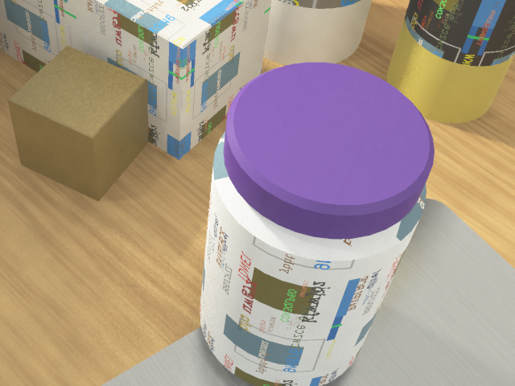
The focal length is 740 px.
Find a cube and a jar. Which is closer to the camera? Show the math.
Cube: pixel (80, 121), depth ≈ 30.8 cm
Jar: pixel (308, 219), depth ≈ 20.4 cm
Depths: 20.4 < 30.8
Closer to the camera: jar
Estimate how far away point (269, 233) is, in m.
0.214
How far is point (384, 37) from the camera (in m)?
0.436
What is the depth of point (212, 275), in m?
0.256
